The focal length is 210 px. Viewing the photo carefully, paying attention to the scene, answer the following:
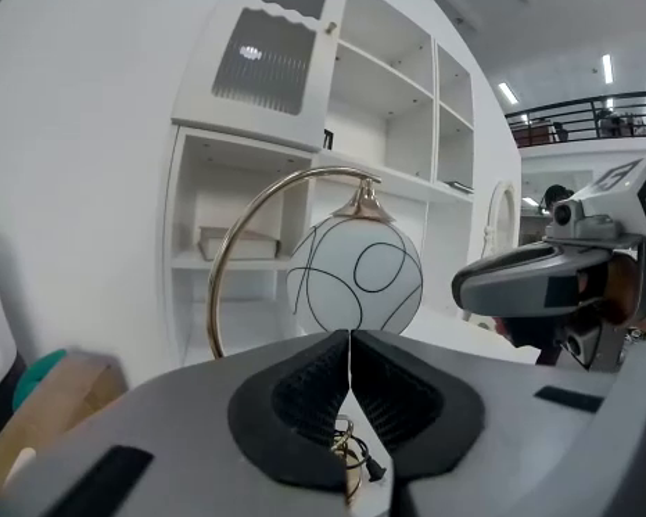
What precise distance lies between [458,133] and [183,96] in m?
0.99

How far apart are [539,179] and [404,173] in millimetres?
4170

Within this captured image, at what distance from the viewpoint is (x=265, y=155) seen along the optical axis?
431mm

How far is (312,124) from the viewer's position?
1.265 ft

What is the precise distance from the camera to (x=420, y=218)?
0.93 metres

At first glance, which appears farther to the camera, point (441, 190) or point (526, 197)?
point (526, 197)

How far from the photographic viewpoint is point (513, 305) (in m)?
0.09

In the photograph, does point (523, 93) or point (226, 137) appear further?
point (523, 93)

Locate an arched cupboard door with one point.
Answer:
(268, 38)

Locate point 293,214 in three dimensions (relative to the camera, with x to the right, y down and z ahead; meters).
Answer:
(-0.077, -0.112, 0.523)

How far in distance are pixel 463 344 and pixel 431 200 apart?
609mm

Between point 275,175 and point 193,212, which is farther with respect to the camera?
point 275,175

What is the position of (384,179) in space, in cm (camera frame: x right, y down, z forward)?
(18.8, -24.3, 59.3)

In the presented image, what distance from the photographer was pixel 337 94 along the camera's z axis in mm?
612

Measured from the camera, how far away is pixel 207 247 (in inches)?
15.10

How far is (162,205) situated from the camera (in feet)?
1.06

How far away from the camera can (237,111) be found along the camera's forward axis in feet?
1.07

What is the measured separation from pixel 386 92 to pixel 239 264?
27.54 inches
